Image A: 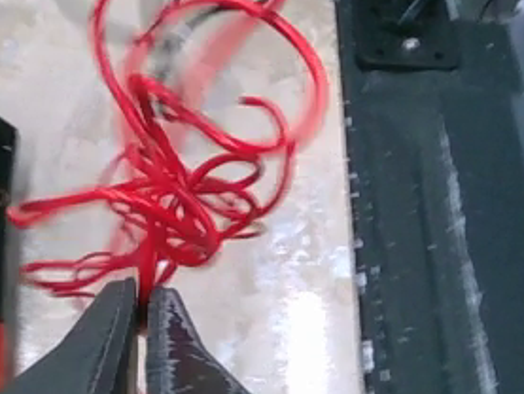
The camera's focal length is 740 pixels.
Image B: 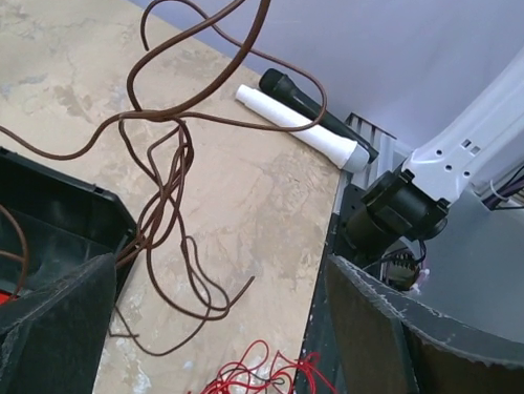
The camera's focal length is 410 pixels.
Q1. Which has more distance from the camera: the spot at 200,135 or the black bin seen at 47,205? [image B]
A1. spot at 200,135

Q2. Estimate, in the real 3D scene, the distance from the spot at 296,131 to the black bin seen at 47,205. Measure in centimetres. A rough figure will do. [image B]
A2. 39

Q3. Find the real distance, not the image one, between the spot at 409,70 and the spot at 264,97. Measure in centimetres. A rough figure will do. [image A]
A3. 10

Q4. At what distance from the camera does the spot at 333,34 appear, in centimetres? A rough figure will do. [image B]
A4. 69

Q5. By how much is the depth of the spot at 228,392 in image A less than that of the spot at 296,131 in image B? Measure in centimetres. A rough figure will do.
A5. 56

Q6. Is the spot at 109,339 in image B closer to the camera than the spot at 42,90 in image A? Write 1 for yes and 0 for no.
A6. 1

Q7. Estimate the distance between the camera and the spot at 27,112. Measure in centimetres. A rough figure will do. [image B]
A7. 48

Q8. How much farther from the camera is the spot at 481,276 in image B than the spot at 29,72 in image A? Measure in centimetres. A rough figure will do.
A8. 17

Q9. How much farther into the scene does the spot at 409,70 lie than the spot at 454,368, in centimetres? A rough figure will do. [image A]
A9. 11

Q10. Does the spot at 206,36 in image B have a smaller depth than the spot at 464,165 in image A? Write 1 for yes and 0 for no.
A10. 0

